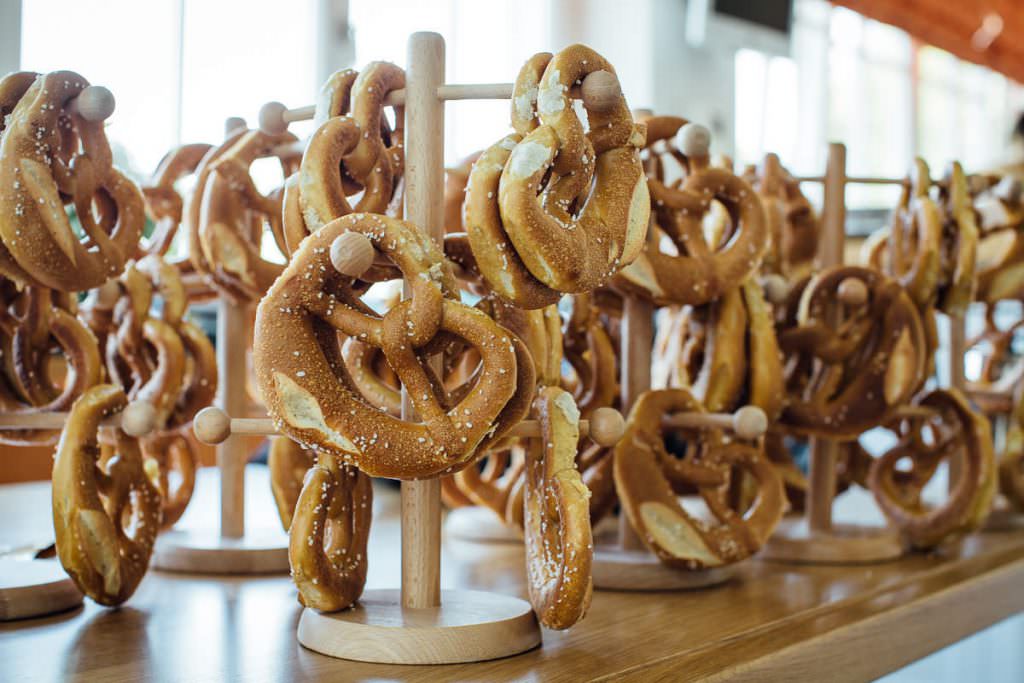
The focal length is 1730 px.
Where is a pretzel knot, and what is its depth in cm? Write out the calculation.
Location: (401, 341)
Edge pixels: (270, 288), (502, 433)
Span in pixels = sqrt((502 - 270)**2 + (433 - 288)**2) = 274 px
Physical span ~ 15.3 cm
Distance from the camera = focal length * physical span / span in pixels = 1730 * 15.3 / 274 = 96.6 cm
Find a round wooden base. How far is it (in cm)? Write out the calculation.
Location: (423, 629)
Edge pixels: (298, 633), (538, 627)
Span in pixels = sqrt((538 - 298)**2 + (633 - 627)**2) = 240 px
Physical span ~ 14.4 cm
Distance from the camera = focal length * physical span / span in pixels = 1730 * 14.4 / 240 = 103.8 cm
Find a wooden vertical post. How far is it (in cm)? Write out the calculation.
Location: (434, 224)
Edge pixels: (418, 605), (426, 32)
Span in pixels = sqrt((426 - 418)**2 + (605 - 32)**2) = 573 px
Physical span ~ 35.3 cm
Distance from the camera = focal length * physical span / span in pixels = 1730 * 35.3 / 573 = 106.6 cm
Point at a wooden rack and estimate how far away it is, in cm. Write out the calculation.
Location: (824, 453)
Edge pixels: (834, 563), (843, 145)
Span in pixels = sqrt((843 - 834)**2 + (563 - 145)**2) = 418 px
Physical span ~ 36.3 cm
Distance from the camera = focal length * physical span / span in pixels = 1730 * 36.3 / 418 = 150.2 cm
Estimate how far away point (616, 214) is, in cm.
101.9
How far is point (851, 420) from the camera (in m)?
1.41
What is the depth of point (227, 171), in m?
1.25
